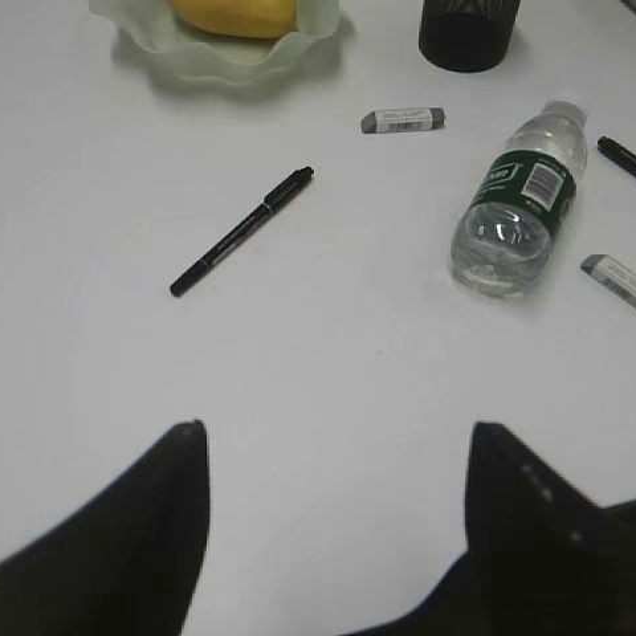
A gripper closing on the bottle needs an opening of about 0.053 metres.
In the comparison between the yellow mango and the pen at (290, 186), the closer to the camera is the pen.
